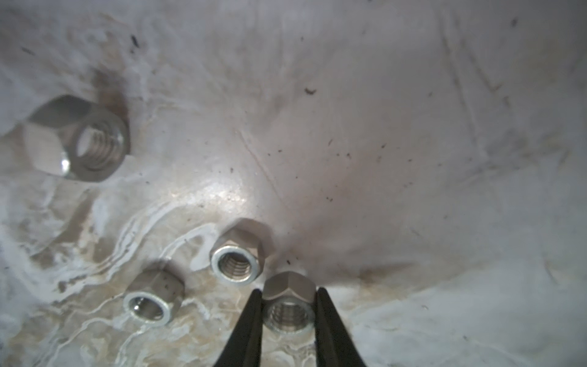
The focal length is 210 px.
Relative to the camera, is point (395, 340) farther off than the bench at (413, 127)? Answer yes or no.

yes

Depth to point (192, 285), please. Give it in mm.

109mm

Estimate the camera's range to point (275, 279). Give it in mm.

94mm

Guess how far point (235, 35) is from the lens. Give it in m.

0.066m

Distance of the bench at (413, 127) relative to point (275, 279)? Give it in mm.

80mm

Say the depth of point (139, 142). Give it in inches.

3.2in

